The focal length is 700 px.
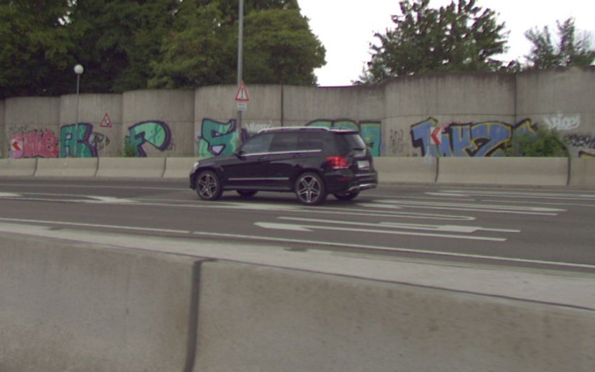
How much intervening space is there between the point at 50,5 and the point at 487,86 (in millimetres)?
26594

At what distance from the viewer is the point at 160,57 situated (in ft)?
115

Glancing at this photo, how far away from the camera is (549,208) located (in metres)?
14.4

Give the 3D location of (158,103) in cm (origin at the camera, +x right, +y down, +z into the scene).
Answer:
(-666, -381, 3282)

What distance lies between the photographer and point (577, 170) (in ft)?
64.1

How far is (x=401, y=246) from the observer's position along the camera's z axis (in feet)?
31.3

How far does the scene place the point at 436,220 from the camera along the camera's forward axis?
12.3 m

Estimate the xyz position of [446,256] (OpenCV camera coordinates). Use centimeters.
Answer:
(172, 80, 870)

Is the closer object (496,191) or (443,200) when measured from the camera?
(443,200)

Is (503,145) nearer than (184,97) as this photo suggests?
Yes

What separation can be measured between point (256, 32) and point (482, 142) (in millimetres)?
11016

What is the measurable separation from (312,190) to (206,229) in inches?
166

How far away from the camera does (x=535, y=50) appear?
2592 cm

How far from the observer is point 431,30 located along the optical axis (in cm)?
3443

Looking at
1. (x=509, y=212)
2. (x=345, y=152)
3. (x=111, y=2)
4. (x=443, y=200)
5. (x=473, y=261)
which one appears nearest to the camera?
(x=473, y=261)

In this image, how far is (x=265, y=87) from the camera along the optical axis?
99.7ft

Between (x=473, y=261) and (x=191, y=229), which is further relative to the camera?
(x=191, y=229)

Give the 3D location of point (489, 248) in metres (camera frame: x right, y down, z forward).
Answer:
(2.35, 0.75, 9.31)

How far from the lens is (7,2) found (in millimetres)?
37622

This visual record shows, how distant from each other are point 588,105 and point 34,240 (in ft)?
64.2

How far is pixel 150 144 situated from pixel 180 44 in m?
5.04

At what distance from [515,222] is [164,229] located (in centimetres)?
567

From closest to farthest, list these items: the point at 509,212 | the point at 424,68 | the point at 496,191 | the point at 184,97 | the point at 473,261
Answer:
the point at 473,261 → the point at 509,212 → the point at 496,191 → the point at 424,68 → the point at 184,97
